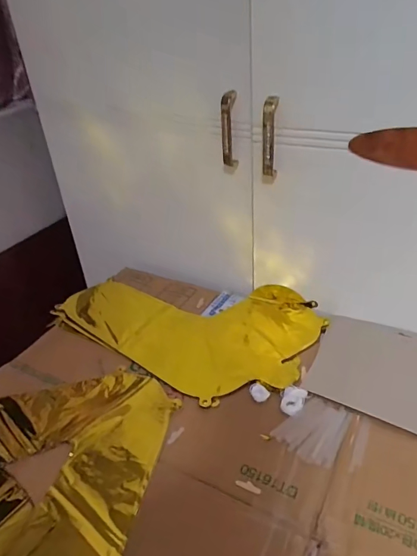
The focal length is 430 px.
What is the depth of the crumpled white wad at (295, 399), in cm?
52.7
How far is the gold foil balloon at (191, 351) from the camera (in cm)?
68.0
